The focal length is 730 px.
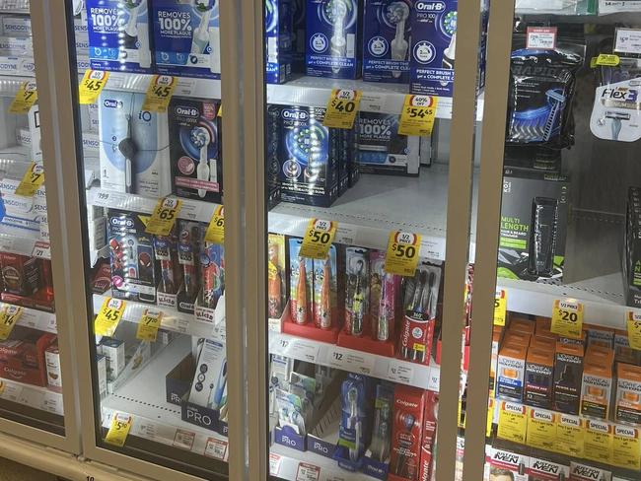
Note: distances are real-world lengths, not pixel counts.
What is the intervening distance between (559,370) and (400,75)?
0.88m

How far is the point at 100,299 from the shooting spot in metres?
2.25

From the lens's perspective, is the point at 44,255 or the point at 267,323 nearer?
the point at 267,323

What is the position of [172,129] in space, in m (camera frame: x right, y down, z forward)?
(-0.44, -0.33, 2.15)

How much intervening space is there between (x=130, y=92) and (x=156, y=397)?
101 cm

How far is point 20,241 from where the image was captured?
2418mm

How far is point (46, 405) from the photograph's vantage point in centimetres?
250

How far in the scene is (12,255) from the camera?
8.48 feet

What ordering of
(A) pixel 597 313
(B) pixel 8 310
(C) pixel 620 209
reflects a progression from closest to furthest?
1. (A) pixel 597 313
2. (C) pixel 620 209
3. (B) pixel 8 310

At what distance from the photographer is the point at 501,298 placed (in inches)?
70.0

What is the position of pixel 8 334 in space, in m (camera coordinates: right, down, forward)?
(-1.08, 0.33, 2.53)

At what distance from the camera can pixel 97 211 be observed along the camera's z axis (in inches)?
95.4

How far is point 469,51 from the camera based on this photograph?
58.4 inches

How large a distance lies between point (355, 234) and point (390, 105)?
34cm

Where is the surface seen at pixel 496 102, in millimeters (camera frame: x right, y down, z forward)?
(359, -283, 1486)

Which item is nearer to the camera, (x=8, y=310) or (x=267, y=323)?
(x=267, y=323)

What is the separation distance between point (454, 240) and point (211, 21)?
0.93m

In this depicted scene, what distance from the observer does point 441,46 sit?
70.4 inches

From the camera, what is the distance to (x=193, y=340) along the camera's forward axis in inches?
98.7

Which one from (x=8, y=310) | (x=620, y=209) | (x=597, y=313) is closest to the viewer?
(x=597, y=313)

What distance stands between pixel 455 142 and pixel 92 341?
4.14 feet

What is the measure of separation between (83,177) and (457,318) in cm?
113

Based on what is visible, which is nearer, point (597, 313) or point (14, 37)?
point (597, 313)
